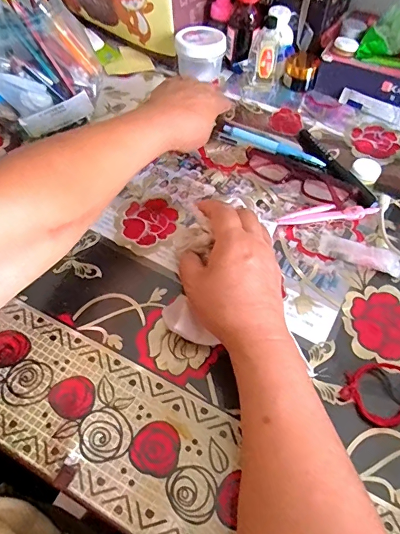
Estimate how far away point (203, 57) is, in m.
0.528
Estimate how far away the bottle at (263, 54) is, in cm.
53.5
